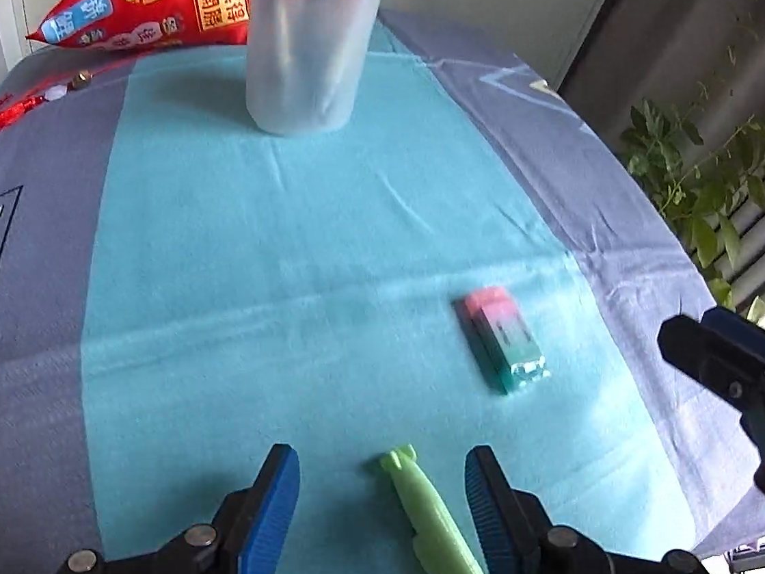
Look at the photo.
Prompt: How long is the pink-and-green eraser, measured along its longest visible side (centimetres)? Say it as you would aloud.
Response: Five centimetres

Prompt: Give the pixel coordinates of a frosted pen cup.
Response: (309, 54)

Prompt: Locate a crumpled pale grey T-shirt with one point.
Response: Crumpled pale grey T-shirt not found

